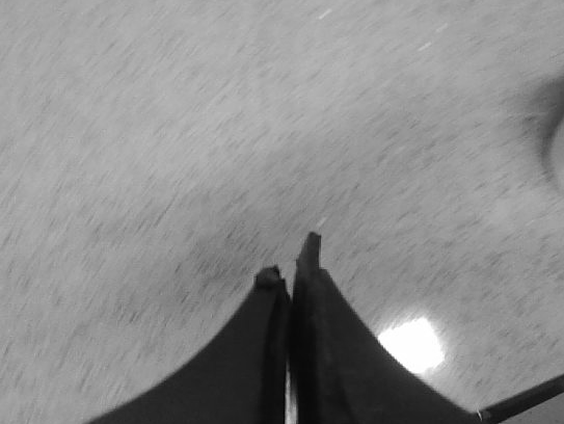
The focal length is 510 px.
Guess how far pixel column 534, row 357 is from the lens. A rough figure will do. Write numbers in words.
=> Thirty centimetres.
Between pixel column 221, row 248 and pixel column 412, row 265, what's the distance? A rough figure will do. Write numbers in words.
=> Twelve centimetres.
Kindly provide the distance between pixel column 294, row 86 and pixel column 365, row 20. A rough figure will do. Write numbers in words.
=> Seven centimetres.
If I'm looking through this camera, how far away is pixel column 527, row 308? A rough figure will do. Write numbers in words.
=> Thirty-one centimetres.
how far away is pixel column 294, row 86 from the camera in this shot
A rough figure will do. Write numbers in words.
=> Thirty-four centimetres.
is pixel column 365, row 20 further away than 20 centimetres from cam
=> Yes.
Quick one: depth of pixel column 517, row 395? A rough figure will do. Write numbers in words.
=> Thirty-one centimetres.
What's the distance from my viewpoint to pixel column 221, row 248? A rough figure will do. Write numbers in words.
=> Thirty-three centimetres.
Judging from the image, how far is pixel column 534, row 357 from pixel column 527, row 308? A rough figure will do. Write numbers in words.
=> Three centimetres.
